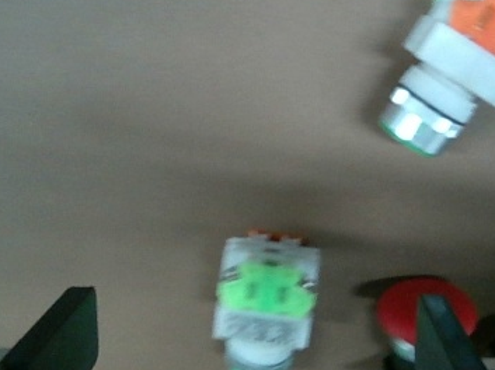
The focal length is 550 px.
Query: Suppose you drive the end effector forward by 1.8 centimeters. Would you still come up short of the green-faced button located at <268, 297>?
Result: yes
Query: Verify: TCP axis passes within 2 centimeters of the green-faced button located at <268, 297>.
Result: yes
